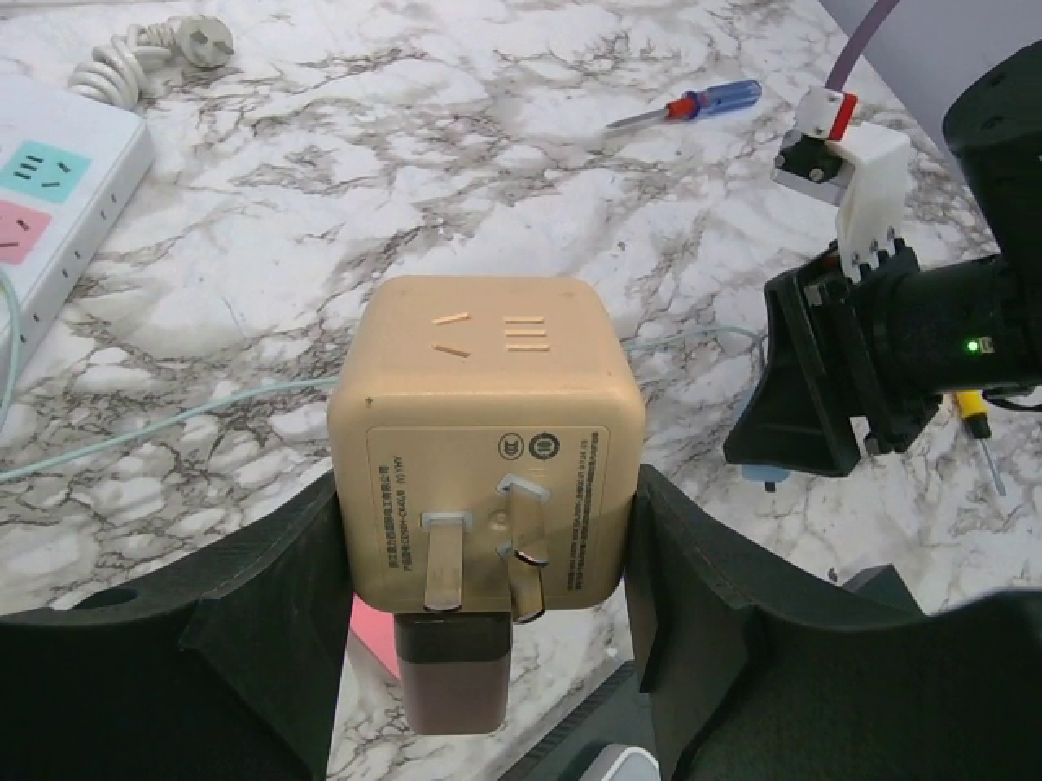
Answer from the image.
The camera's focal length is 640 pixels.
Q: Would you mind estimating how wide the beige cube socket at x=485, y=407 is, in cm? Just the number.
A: 5.5
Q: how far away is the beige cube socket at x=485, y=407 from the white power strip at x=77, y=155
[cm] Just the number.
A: 36.6
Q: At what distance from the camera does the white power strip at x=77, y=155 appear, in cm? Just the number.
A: 34.8
